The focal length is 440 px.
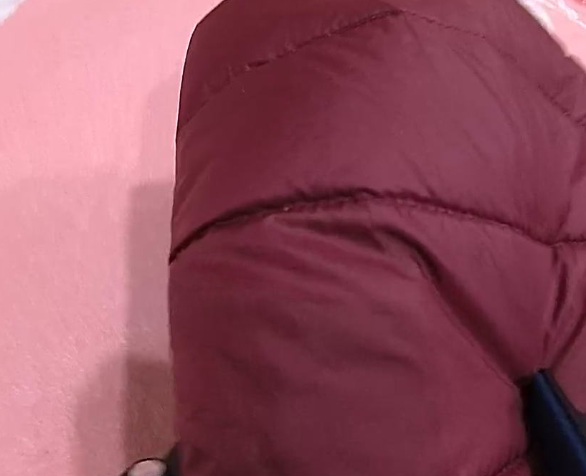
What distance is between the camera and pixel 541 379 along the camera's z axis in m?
0.089

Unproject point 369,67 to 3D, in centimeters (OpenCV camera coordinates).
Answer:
(1.9, -4.7, 11.3)

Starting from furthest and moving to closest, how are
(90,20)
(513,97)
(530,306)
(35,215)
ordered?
(90,20) > (35,215) > (513,97) > (530,306)

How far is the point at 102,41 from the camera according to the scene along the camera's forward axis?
304 mm

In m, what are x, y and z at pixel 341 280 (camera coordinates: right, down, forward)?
(0.010, 0.009, 0.088)

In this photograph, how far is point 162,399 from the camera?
15.5cm

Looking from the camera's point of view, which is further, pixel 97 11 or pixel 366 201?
pixel 97 11

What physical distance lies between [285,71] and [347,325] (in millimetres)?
74

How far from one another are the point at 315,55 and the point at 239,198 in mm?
49

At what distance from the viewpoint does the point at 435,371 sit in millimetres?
82

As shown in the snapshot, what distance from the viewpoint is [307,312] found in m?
0.086

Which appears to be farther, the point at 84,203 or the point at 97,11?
the point at 97,11

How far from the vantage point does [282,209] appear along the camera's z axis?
0.323 feet

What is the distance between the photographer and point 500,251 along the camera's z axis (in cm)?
9.6

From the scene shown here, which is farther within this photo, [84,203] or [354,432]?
[84,203]

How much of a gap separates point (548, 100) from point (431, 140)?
6.4 cm

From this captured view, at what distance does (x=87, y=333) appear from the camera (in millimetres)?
168

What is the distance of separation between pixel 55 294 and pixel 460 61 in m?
0.185

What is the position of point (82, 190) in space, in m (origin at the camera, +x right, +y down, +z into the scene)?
(-0.114, -0.026, 0.215)

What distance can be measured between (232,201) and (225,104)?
0.037 m

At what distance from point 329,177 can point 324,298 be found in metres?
0.028

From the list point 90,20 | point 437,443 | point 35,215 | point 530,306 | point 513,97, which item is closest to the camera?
point 437,443

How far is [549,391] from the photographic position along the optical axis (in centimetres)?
8.5
